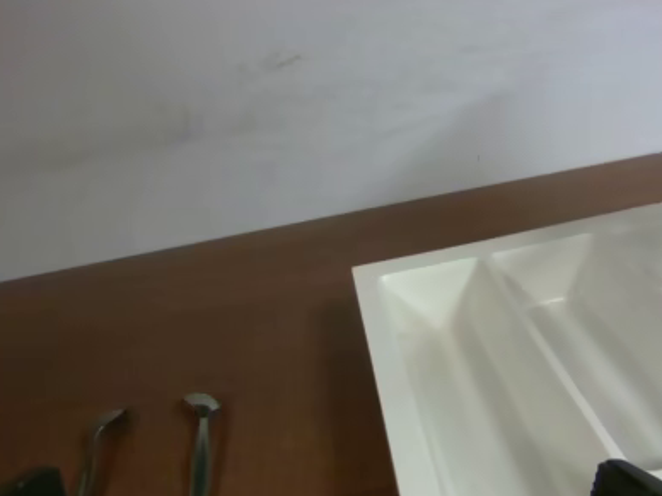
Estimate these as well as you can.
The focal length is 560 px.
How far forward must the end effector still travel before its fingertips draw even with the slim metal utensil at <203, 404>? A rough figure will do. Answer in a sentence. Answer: Along where the gripper points, the separation between its tips and the slim metal utensil at <203, 404> is 24 centimetres.
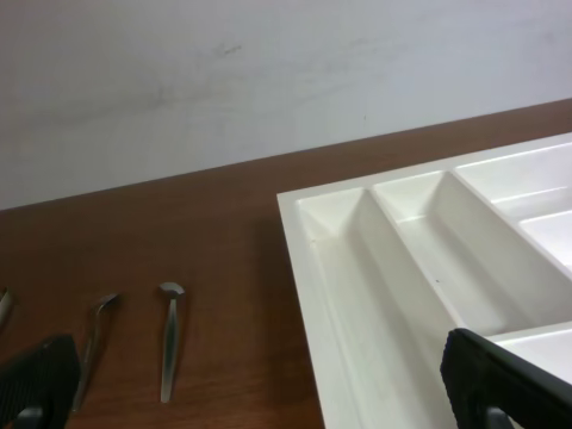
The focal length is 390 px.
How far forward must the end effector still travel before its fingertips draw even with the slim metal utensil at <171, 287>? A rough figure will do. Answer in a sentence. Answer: Along where the gripper points, the separation between its tips and the slim metal utensil at <171, 287> is 25 centimetres.
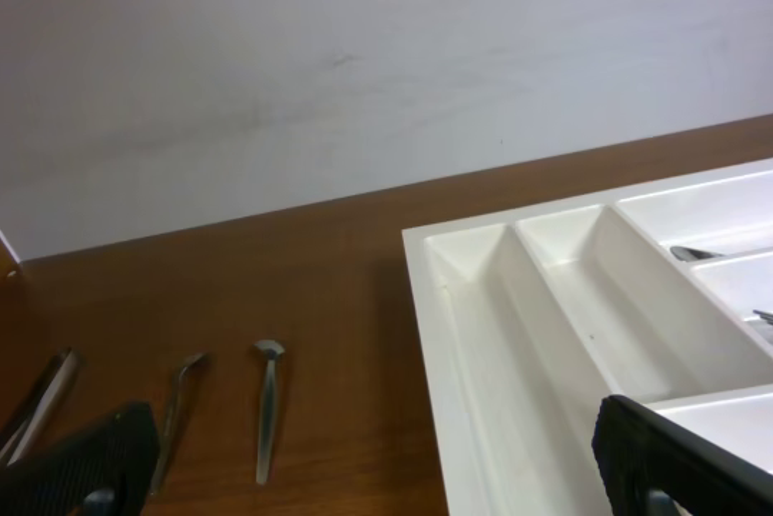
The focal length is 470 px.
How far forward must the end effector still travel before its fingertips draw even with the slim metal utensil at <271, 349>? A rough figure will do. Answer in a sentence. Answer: Along where the gripper points, the separation between its tips and the slim metal utensil at <271, 349> is 25 centimetres.
